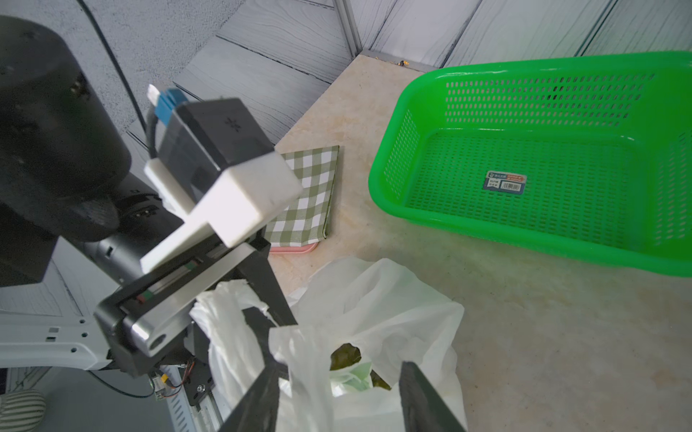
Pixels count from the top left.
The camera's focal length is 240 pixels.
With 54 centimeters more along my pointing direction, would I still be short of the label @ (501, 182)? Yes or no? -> No
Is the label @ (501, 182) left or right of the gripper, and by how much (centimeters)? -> Right: 25.0 centimeters
